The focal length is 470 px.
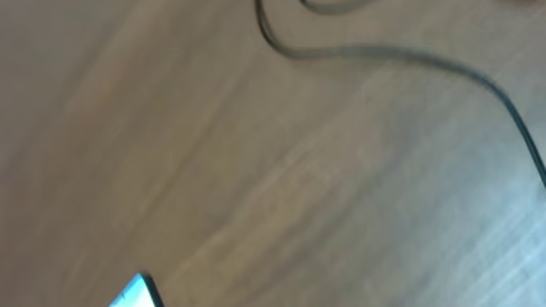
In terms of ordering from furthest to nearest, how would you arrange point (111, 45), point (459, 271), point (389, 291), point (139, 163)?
point (111, 45), point (139, 163), point (389, 291), point (459, 271)

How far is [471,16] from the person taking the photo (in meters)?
0.363

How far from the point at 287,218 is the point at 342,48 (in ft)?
0.534

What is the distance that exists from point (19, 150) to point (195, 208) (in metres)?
0.415

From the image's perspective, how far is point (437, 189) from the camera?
0.341m

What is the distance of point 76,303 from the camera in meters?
0.581

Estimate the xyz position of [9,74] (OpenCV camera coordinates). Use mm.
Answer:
(-350, -104, 697)

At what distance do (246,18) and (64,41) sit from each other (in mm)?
300

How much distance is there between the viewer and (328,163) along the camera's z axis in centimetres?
40.9

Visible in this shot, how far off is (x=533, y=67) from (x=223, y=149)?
0.980 ft

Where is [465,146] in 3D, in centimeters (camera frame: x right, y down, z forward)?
(14.3, -0.6, 33.6)

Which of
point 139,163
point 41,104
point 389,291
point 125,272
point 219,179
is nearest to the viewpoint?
point 389,291

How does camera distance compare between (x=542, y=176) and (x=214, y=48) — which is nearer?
(x=542, y=176)

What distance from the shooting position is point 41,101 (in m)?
0.741

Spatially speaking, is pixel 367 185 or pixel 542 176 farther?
pixel 367 185

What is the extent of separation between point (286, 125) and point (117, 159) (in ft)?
0.845

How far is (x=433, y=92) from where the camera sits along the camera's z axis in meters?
0.365

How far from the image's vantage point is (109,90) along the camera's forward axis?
2.167 feet

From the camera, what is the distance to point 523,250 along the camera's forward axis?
29.1 centimetres

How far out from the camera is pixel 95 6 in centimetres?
67.7

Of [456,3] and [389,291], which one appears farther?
[456,3]

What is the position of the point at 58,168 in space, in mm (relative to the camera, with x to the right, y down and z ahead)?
(-289, 22, 690)

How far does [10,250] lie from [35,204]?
78mm
